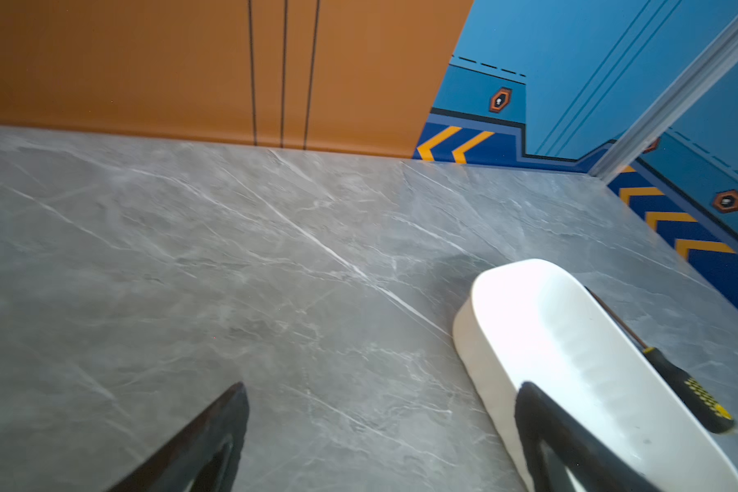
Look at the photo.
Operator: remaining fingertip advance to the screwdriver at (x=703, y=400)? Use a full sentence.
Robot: The remaining forward travel before the fingers are even with the screwdriver at (x=703, y=400) is 14.1cm.
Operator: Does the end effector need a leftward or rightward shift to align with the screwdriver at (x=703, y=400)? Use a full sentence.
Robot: To grasp the screwdriver at (x=703, y=400), the jaws have to slide right.
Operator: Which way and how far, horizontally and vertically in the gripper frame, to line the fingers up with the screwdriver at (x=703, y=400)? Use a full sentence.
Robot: The sideways and vertical offset from the gripper's axis to the screwdriver at (x=703, y=400) is 37.0cm right and 20.8cm down.
